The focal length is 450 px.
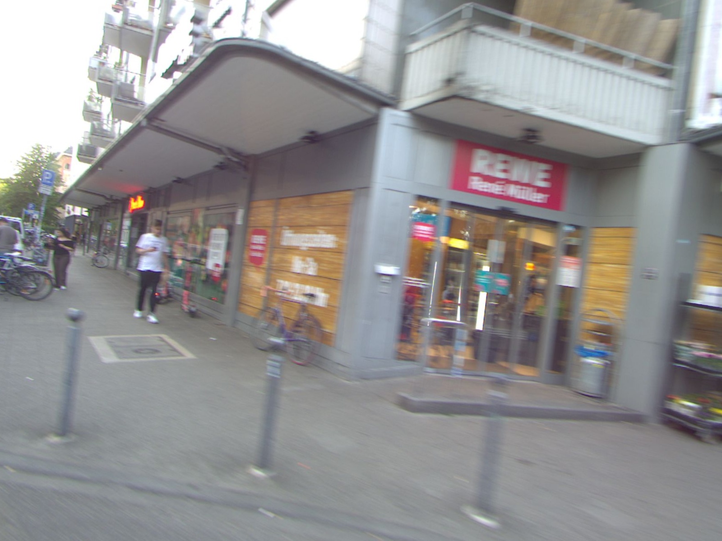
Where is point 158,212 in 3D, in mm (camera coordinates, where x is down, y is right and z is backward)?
(-1941, -7029, -16012)

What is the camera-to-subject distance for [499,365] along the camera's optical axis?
24.1 feet

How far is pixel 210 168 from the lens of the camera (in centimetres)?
1133

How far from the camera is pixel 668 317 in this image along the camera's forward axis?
5.39 meters

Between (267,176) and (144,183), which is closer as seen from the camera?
(267,176)

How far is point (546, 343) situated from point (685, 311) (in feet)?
5.78

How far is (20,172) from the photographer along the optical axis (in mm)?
61002

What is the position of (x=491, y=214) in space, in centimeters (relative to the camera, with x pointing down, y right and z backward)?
(-76, 187, -628)

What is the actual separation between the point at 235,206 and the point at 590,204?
6.99 m

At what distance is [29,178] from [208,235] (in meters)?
64.5

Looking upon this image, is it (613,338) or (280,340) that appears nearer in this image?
(613,338)

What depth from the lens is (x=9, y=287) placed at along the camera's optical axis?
986 centimetres

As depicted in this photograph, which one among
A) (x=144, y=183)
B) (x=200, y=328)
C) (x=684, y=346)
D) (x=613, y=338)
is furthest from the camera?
(x=144, y=183)

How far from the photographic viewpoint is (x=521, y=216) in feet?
21.0

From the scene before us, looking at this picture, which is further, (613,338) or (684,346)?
(613,338)

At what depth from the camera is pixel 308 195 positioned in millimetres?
7196

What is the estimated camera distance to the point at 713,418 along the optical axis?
486cm

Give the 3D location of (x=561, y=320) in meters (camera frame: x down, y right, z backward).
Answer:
(0.81, 3.37, -7.28)

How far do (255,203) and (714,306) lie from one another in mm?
7539

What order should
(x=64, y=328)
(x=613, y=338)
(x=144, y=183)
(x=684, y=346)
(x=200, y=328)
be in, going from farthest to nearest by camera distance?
(x=144, y=183)
(x=200, y=328)
(x=64, y=328)
(x=613, y=338)
(x=684, y=346)

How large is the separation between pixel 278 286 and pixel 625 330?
5.37 metres

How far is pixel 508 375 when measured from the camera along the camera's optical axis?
6.38m

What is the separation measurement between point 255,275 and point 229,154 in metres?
2.73
